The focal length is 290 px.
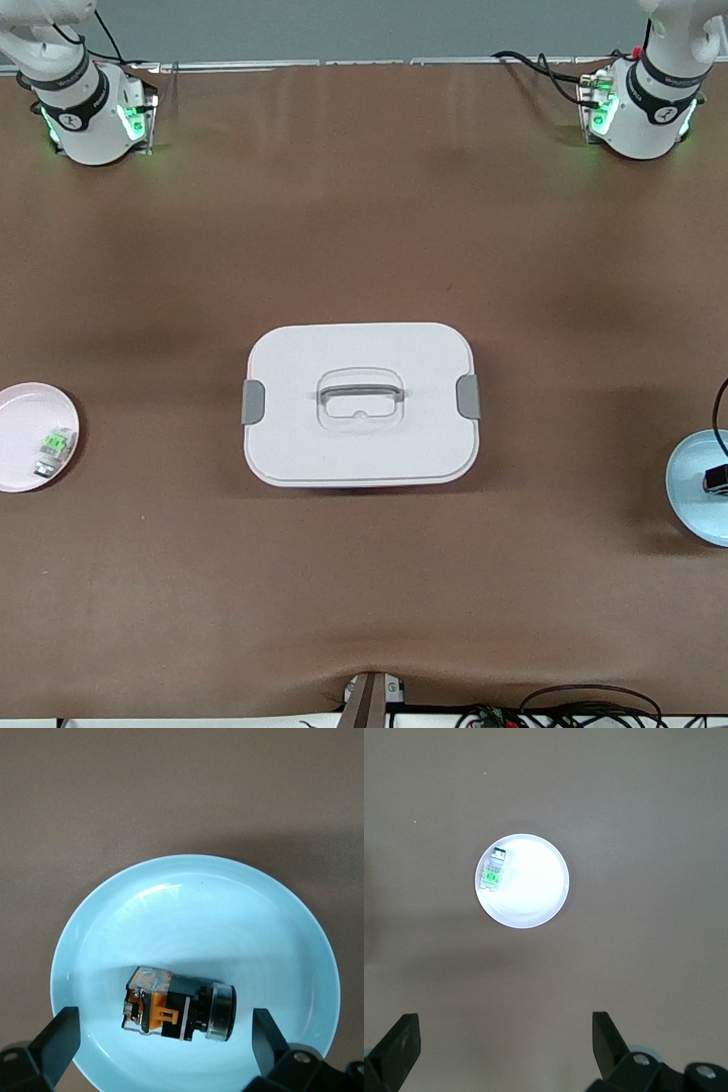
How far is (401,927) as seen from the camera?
0.590m

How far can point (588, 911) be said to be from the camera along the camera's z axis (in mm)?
604

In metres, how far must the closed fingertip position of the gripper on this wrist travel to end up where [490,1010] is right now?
0.493

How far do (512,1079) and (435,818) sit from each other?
22.88 inches

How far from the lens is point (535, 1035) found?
0.632m

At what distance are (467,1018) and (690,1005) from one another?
0.474 metres

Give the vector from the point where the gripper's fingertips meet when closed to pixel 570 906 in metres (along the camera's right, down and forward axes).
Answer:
(0.071, -0.067, 0.439)

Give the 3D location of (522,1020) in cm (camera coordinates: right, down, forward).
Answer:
(-5.2, 23.7, 62.6)

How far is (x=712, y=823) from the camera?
1.948 feet

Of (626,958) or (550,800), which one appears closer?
(550,800)

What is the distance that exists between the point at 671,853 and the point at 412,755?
1.781 feet

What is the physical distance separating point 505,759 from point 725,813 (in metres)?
0.440

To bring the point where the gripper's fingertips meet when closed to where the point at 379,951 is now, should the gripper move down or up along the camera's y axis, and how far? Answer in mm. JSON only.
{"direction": "down", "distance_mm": 27}

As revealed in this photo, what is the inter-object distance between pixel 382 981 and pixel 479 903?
27.2 centimetres

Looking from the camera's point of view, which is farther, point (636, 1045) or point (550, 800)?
point (636, 1045)

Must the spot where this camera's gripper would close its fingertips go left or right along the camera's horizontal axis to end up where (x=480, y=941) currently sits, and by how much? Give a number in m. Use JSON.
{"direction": "left", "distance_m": 0.114}

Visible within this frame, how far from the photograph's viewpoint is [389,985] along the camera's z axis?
604 millimetres

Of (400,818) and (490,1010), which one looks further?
(490,1010)

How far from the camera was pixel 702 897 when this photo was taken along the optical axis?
61.1 cm

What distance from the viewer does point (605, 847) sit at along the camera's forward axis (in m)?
0.590

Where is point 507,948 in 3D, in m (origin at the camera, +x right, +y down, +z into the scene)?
(-0.080, 0.079, 0.606)

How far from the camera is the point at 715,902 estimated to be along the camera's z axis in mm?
614

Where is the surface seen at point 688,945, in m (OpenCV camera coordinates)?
(0.292, 0.074, 0.622)

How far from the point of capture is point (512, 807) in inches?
22.49

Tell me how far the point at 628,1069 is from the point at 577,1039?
583mm
